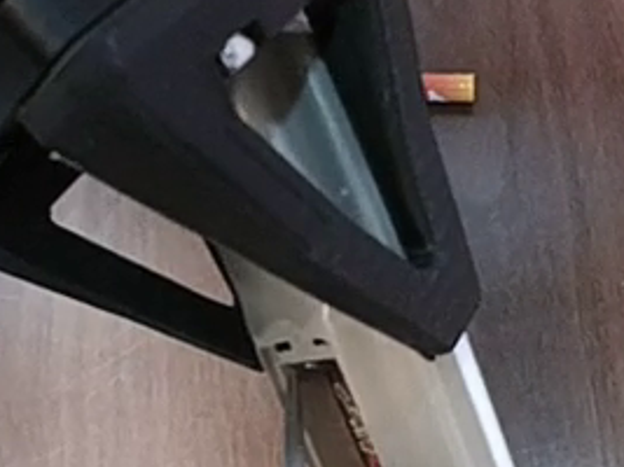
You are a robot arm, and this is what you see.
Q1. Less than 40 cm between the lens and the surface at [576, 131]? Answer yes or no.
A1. yes

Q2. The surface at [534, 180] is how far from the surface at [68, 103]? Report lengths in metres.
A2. About 0.220 m, straight-line.

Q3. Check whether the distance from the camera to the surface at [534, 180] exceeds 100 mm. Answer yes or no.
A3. yes

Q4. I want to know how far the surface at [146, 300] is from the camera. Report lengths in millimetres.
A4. I'd say 160 mm.

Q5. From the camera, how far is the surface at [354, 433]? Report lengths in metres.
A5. Somewhere near 0.150 m.

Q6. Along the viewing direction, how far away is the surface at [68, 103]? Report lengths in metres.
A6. The depth is 0.087 m.

